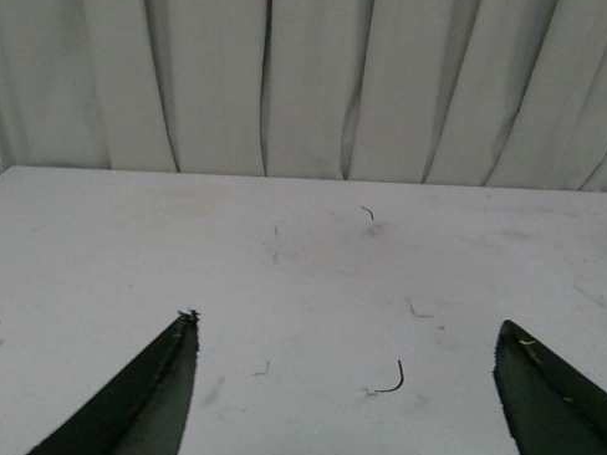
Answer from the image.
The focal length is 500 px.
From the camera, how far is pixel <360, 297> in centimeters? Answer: 50.8 centimeters.
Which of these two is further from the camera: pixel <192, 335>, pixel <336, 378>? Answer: Pixel <336, 378>.
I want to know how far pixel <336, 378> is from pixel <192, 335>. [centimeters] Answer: 34.2 centimeters.
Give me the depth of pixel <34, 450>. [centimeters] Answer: 6.4 centimeters.
